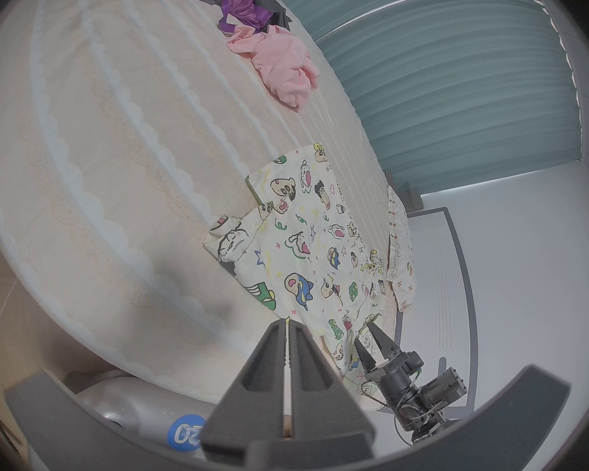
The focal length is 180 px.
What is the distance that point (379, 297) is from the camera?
0.51m

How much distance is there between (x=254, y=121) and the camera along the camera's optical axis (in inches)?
9.11

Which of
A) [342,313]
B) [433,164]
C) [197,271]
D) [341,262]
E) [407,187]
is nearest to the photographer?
[197,271]

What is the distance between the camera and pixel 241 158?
20.4cm

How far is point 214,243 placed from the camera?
14.7 centimetres

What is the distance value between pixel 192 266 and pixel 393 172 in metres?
1.88

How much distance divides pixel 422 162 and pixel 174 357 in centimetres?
194.3

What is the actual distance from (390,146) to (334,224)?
57.60 inches

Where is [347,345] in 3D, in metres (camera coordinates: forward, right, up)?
(0.321, 0.111, -0.225)

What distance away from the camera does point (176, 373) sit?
0.359 ft

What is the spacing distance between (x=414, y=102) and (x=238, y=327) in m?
1.72

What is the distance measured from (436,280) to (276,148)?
4.065 feet

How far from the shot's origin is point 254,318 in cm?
18.0

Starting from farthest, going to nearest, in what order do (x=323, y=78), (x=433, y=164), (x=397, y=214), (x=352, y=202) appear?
(x=433, y=164)
(x=397, y=214)
(x=323, y=78)
(x=352, y=202)

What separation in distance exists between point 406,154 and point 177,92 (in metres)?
1.77

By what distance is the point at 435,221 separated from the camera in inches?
47.85

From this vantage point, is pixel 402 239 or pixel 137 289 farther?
pixel 402 239

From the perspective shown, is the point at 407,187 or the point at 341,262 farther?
the point at 407,187

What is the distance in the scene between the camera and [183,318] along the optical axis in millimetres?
125

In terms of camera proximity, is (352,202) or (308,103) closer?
(308,103)

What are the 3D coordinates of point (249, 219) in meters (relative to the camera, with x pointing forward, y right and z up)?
(0.175, -0.046, 0.016)

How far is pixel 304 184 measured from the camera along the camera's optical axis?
301 millimetres

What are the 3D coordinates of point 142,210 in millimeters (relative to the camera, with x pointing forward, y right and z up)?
(111, -121, 19)
